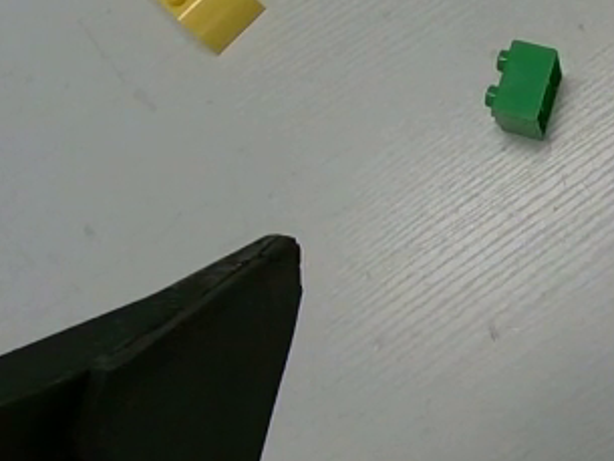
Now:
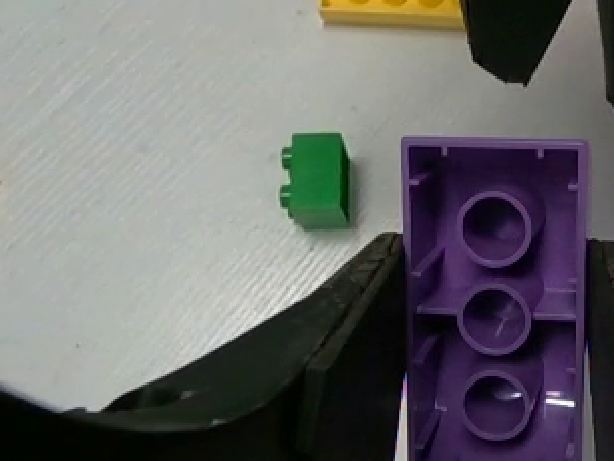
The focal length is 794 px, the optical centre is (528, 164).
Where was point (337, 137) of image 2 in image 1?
[552, 53]
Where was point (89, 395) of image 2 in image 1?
[291, 216]
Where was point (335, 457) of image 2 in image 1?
on the gripper
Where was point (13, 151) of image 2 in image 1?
out of view
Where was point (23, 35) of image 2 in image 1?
out of view
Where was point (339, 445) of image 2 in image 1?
on the gripper
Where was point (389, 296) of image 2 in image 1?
on the gripper
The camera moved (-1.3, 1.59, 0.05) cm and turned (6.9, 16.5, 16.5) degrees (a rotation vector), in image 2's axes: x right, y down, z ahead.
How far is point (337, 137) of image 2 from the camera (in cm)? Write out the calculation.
In image 1: (552, 53)
Lens distortion: small
Corrected for the turn = (552, 53) rotated by (-6.9, -16.5, -16.5) degrees = (302, 178)
Parallax in y = 178 - 137 = 41 px
Pixels from centre = 178 - 164 = 14 px
Depth = (focal length · move down - pixels from centre · move ahead) / parallax = (794 · 1.59 - 14 · 0.05) / 41 = (1262.46 - 0.7) / 41 = 1261.76 / 41 = 30.8 cm
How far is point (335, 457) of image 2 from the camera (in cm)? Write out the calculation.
In image 1: it moves with the camera, so can't triangulate
Depth ≈ 8.8 cm
